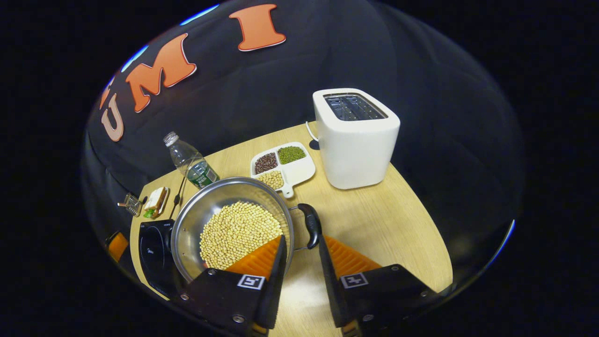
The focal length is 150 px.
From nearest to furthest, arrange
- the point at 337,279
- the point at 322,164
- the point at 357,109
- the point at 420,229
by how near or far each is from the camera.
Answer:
the point at 337,279 < the point at 420,229 < the point at 357,109 < the point at 322,164

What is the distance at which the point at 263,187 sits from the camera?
267 millimetres

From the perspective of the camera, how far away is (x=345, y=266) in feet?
0.266

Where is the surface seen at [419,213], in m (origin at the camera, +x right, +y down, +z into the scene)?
(0.244, 0.096, 0.227)

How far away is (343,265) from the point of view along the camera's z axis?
8.3cm

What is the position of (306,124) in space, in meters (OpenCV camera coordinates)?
(0.024, -0.212, 0.562)

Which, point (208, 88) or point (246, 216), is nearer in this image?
point (246, 216)

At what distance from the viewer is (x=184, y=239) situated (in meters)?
0.234

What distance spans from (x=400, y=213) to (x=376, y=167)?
0.119 meters

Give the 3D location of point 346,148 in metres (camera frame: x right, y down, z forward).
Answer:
(0.072, -0.043, 0.225)

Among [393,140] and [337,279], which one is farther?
[393,140]

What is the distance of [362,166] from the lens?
253 millimetres

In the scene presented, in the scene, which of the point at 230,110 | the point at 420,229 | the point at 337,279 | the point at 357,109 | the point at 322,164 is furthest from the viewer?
the point at 230,110

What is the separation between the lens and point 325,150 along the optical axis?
0.919ft

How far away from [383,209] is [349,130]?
0.623 feet

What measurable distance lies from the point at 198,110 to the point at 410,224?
77.9 cm

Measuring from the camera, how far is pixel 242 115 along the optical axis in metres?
0.530

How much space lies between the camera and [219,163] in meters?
0.508

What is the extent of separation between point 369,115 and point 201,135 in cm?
63.2

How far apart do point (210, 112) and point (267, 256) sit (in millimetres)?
616

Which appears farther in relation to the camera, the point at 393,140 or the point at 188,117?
the point at 188,117

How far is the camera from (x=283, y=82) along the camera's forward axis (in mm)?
469

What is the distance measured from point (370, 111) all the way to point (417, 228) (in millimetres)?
279
